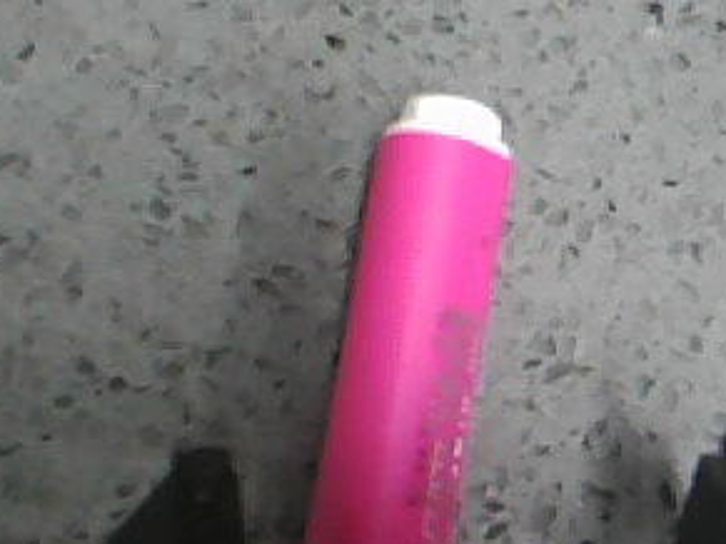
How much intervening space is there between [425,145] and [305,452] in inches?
1.54

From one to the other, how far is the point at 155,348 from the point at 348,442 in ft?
0.103

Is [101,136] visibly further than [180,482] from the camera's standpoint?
Yes

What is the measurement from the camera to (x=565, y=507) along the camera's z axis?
14.1 centimetres

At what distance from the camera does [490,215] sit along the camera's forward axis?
137 mm

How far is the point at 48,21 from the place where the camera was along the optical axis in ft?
0.532

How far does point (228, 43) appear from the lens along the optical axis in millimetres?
158

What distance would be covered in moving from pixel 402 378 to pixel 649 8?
0.057 meters

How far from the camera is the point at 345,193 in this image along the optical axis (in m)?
0.152

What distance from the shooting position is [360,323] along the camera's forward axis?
13.6cm

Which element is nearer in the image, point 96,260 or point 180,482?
point 180,482

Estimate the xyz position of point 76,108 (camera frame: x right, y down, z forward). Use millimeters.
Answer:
(-36, -21, 159)

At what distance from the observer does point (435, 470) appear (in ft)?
0.433

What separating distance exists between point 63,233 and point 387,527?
5.7 centimetres

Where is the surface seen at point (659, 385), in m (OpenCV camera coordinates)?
(0.034, 0.013, 0.142)

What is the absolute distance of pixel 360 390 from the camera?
13.4 cm

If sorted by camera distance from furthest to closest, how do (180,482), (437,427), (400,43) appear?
(400,43) > (437,427) > (180,482)

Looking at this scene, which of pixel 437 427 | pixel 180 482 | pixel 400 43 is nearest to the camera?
pixel 180 482

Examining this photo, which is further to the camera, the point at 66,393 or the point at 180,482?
the point at 66,393

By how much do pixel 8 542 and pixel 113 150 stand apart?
1.89 inches

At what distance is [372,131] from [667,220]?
38 millimetres

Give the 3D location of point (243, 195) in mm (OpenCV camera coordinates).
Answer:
(-15, -9, 154)

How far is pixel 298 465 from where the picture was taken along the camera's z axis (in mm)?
147
